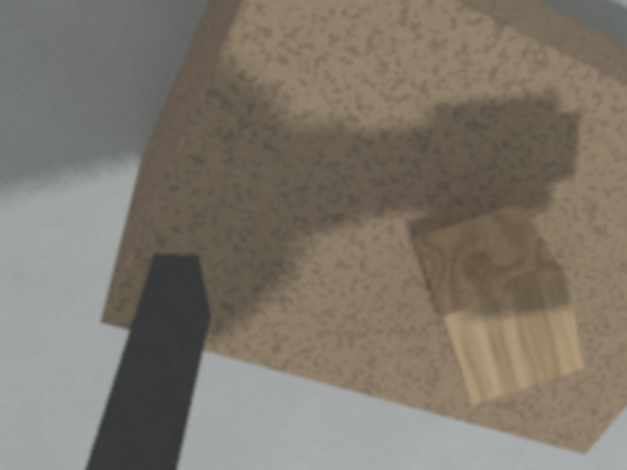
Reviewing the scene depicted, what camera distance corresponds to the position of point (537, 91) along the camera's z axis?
0.159 meters

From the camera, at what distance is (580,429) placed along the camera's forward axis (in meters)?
0.224

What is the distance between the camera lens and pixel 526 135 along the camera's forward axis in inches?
6.49

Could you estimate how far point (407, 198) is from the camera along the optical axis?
0.172 m

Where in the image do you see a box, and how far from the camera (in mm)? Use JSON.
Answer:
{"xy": [419, 143], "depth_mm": 164}

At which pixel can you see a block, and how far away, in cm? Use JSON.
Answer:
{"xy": [502, 304], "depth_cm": 15.4}

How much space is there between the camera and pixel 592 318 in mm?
199

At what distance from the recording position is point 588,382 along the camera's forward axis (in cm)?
21.2
